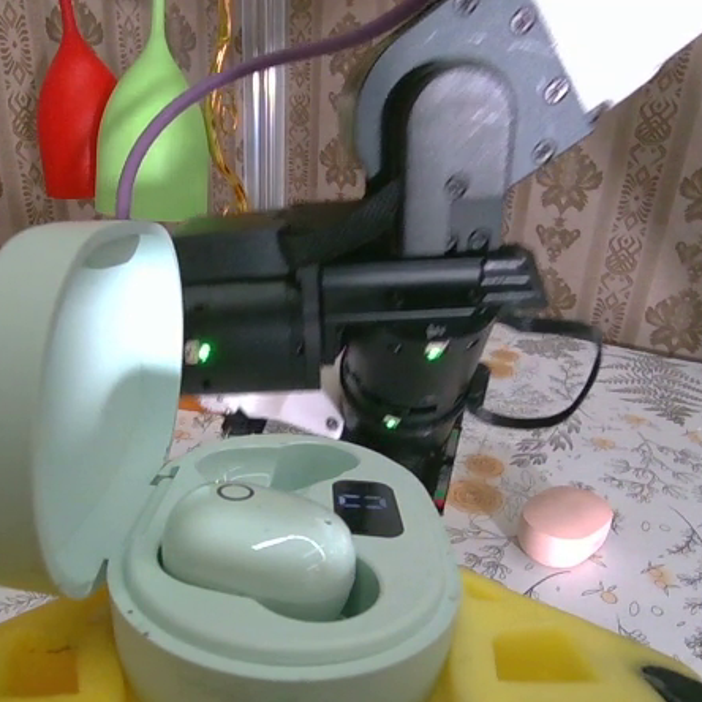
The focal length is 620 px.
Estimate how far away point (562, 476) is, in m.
0.430
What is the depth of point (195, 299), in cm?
22.6
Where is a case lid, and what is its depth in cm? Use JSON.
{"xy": [68, 359], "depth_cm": 7.6}
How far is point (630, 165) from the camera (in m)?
0.631
